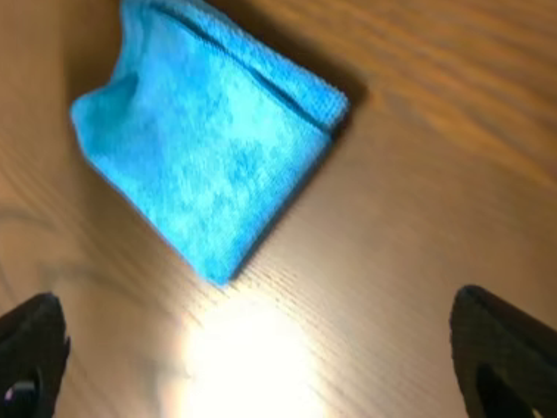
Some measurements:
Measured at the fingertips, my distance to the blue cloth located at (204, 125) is 210mm.
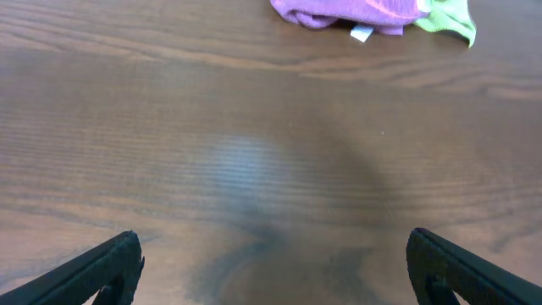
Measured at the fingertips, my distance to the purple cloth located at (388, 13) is 328mm.
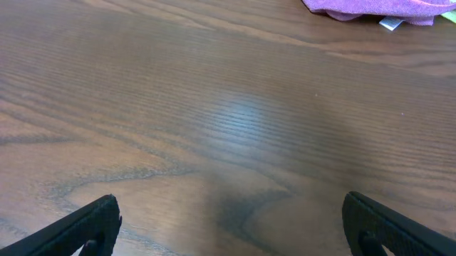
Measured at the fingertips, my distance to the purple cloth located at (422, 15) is 359mm.
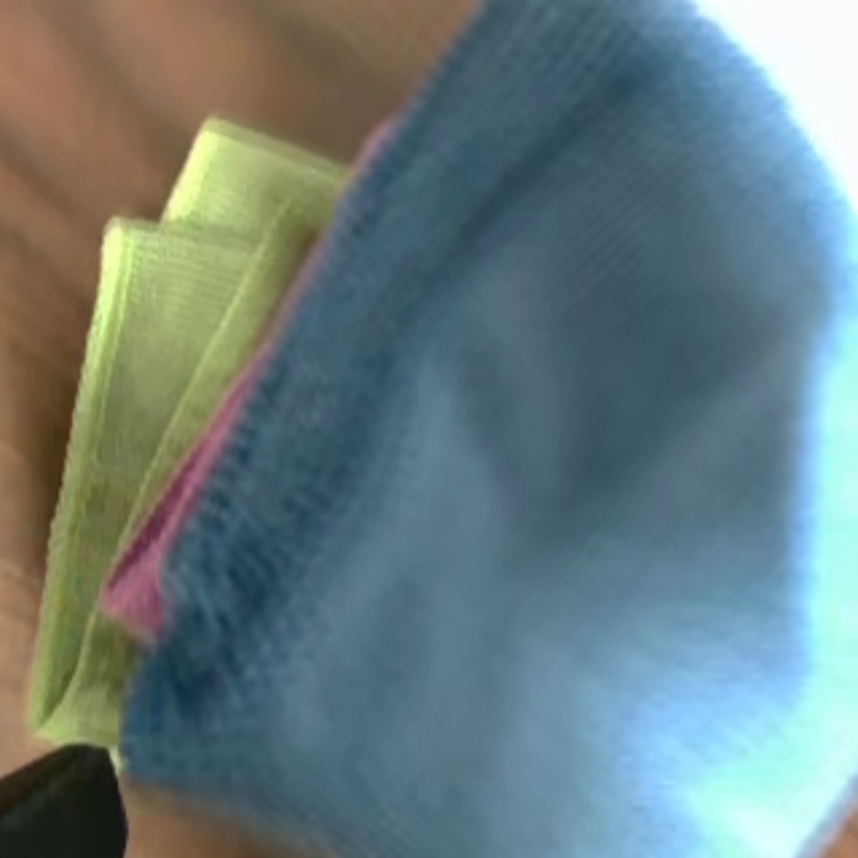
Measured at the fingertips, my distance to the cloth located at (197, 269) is 137mm.
